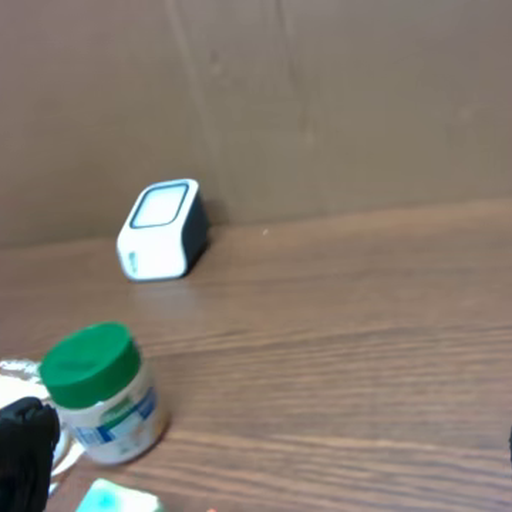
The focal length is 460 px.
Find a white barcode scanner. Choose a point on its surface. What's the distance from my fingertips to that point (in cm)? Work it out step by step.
Where the fingertips would meet: at (292, 423), depth ≈ 9.5 cm
White barcode scanner: at (162, 239), depth ≈ 55.8 cm
Forward = object depth - fingertip depth = 55.8 - 9.5 = 46.3 cm
Right of the fingertips ≈ -15.7 cm
Down from the fingertips ≈ -5.2 cm
Straight-line distance = √(forward² + right² + down²) = √(46.3² + (-15.7)² + (-5.2)²) = 49.2 cm
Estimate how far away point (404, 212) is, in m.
0.601
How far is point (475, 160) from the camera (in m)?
0.563
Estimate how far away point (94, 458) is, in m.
0.328
